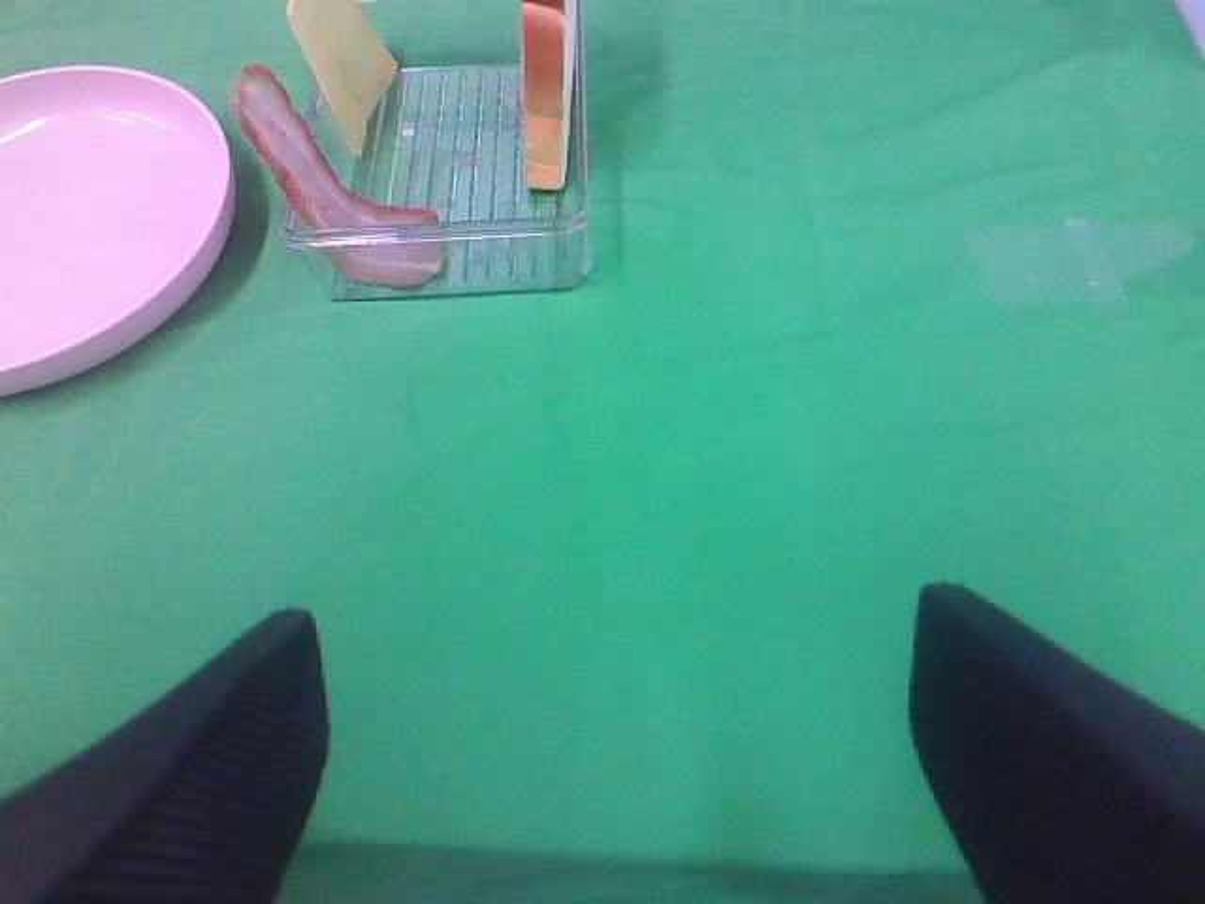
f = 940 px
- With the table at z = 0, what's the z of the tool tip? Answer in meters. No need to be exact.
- 0.21m.
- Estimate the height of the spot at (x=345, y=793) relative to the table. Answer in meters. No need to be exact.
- 0.00m.
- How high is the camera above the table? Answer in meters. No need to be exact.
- 0.33m.
